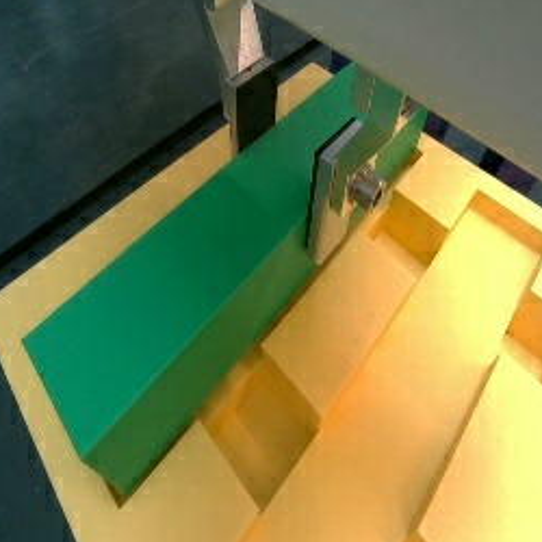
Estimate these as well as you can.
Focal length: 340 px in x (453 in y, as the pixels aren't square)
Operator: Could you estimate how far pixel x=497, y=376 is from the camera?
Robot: 137 mm
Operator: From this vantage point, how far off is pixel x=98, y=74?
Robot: 248 mm
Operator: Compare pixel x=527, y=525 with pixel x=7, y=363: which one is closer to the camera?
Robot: pixel x=527, y=525
